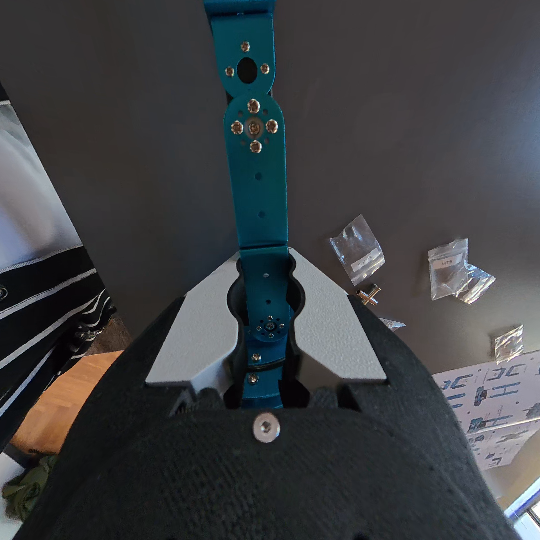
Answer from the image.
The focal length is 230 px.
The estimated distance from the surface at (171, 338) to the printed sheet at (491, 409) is 22.3 inches.
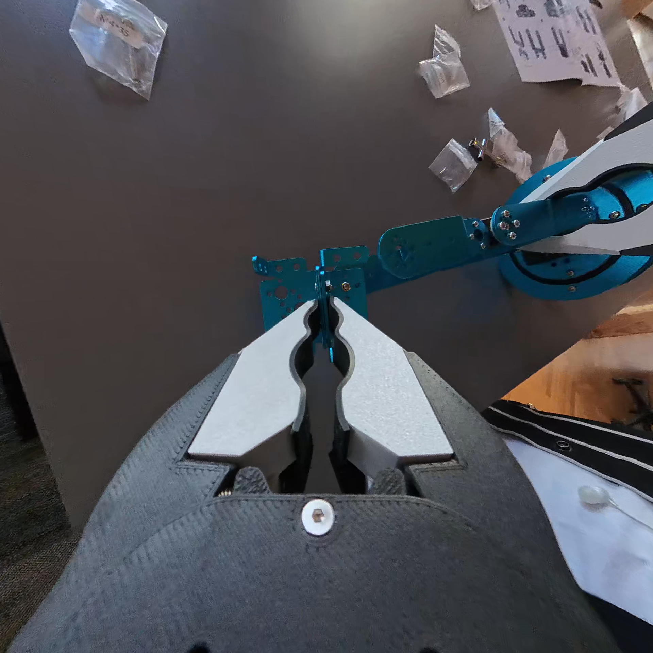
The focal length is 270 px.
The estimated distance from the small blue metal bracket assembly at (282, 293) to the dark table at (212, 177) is 3.8 inches.
